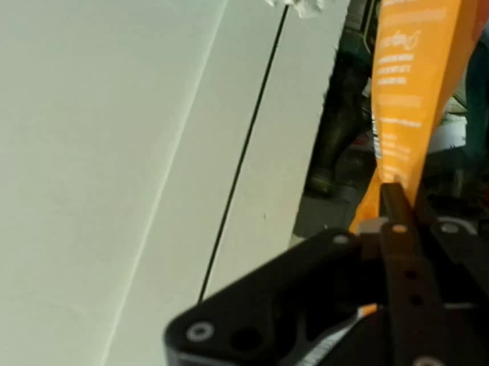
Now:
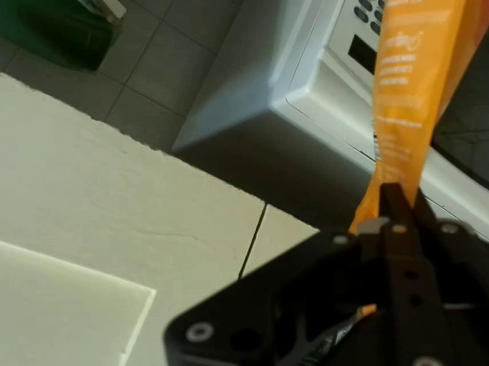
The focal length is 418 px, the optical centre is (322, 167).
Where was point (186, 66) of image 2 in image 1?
out of view
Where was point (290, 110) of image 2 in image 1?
out of view
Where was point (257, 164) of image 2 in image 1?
out of view
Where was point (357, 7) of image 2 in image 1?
out of view
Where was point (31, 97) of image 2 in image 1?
out of view
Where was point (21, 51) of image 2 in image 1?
out of view
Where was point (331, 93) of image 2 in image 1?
out of view
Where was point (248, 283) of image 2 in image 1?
on the gripper
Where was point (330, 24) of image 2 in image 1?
out of view
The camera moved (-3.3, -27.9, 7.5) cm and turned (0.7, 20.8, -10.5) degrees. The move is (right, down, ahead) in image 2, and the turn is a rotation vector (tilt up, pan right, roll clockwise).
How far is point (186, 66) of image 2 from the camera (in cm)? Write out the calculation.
Match in image 1: out of view, so can't triangulate
Estimated depth ~ 56.2 cm
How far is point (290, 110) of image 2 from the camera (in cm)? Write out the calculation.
Match in image 1: out of view, so can't triangulate
Estimated depth ~ 30.7 cm
